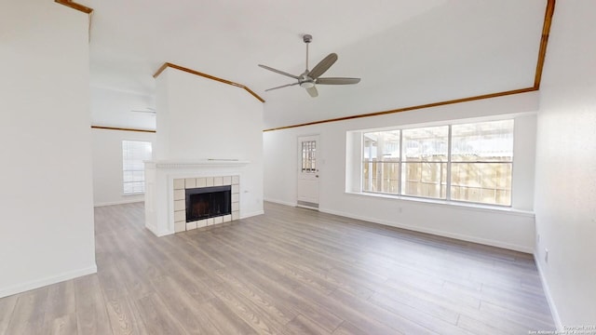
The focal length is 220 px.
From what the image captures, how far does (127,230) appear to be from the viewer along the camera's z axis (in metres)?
4.25

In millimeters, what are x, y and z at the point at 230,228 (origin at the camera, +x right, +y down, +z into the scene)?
(-1337, 1208, 4438)

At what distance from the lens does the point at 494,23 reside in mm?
2555

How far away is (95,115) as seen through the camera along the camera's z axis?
19.8ft

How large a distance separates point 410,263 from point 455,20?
9.86 feet

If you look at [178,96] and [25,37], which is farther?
[178,96]

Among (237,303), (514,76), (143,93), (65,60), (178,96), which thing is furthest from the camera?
(143,93)

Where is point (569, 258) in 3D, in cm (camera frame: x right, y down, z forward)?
(198, 66, 164)

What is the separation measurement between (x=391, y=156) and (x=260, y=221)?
3.33 metres

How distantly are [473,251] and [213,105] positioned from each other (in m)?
5.23

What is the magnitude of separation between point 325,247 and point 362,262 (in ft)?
2.17

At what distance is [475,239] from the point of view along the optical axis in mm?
3727

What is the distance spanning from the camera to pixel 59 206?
8.16 ft

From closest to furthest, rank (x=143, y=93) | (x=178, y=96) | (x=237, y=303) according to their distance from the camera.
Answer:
(x=237, y=303) → (x=178, y=96) → (x=143, y=93)

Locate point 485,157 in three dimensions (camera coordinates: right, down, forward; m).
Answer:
(3.33, -0.17, 3.98)

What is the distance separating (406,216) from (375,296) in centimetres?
273

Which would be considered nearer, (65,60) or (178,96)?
(65,60)

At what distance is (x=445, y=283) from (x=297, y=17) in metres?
3.53

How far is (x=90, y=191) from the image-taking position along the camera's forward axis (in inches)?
106

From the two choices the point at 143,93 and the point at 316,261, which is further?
the point at 143,93

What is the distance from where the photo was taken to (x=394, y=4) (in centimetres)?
249

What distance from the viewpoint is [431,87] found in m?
3.79

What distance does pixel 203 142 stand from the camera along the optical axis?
457 cm
